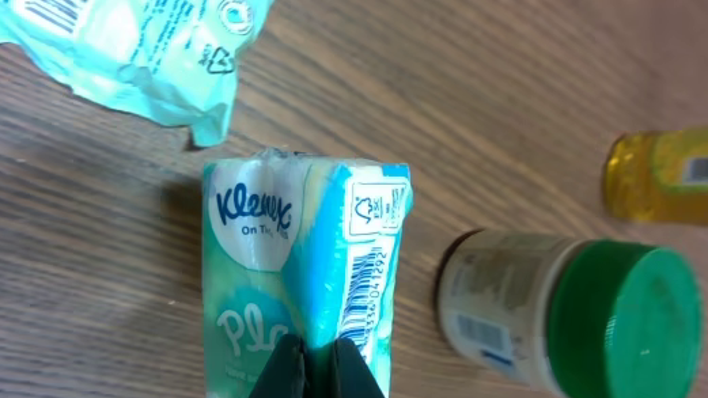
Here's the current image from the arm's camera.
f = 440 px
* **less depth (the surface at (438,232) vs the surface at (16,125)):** The surface at (16,125).
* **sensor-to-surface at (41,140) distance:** 0.131 meters.
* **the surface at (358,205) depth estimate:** 0.091 meters.
